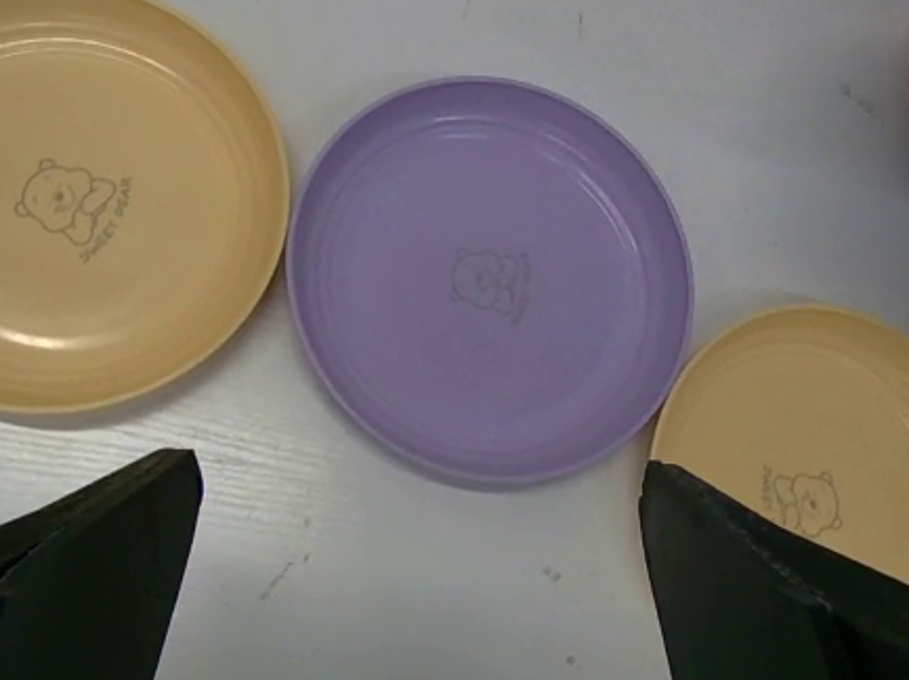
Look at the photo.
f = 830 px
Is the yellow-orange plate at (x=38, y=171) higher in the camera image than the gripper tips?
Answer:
Yes
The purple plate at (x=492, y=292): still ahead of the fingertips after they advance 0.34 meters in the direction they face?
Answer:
No
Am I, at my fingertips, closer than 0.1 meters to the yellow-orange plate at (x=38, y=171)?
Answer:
No
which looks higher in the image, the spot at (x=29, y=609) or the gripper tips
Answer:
The gripper tips
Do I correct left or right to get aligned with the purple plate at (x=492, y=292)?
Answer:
right
